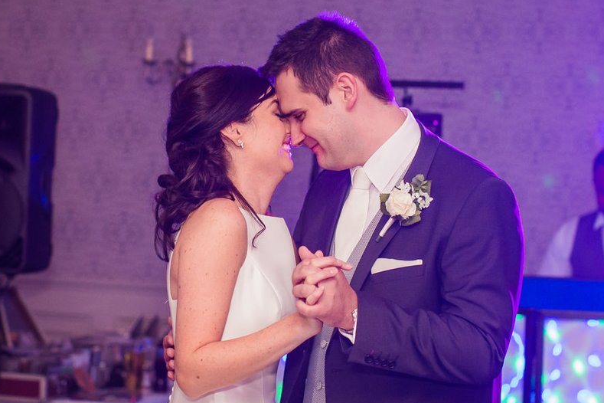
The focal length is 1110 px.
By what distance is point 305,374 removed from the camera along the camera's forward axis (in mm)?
2455

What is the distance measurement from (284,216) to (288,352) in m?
3.67

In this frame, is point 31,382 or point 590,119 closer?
point 31,382

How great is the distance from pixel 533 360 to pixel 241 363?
171 centimetres

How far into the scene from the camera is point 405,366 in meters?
2.15

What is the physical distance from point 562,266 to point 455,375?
3.35m

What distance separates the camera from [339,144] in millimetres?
2486

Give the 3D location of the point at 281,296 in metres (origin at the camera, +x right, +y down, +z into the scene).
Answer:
(-0.04, 0.20, 2.37)

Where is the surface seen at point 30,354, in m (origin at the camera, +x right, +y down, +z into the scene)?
(-1.19, 0.67, 4.85)

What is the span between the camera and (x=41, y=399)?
4.68 metres

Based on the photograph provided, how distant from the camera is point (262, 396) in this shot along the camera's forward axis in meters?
2.41

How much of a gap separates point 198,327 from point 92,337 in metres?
3.27

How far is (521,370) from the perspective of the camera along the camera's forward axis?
370cm

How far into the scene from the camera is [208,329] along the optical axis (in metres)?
2.21

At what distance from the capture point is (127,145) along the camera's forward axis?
241 inches

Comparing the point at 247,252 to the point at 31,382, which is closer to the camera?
the point at 247,252

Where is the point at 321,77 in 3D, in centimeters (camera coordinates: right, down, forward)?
(4, -28, 246)

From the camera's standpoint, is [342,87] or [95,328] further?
[95,328]

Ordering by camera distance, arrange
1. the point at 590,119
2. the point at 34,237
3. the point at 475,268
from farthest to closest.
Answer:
the point at 590,119, the point at 34,237, the point at 475,268

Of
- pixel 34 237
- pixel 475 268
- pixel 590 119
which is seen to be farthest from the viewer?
pixel 590 119

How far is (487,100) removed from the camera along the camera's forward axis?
18.7ft

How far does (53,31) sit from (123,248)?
131 centimetres

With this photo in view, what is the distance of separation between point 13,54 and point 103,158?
84 cm
